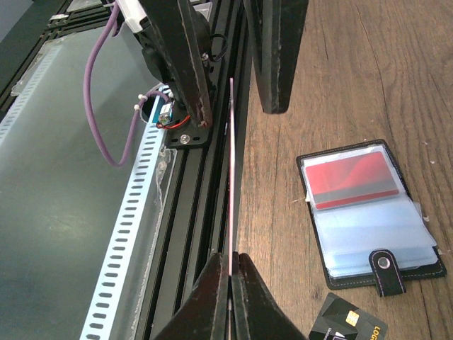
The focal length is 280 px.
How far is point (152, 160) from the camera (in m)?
0.415
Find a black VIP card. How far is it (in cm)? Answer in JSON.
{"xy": [340, 321], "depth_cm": 25.4}
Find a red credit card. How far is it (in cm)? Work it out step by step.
Position in the image: (357, 178)
Opposite edges: (310, 189), (390, 172)
Apparent size = √((390 − 310)² + (189 − 172)²) = 82 px
Physical size ≈ 8.6 cm
Depth = focal length × physical size ÷ apparent size = 280 × 8.6 ÷ 82 = 29.4 cm
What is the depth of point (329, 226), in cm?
28.3
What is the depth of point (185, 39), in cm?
7.0
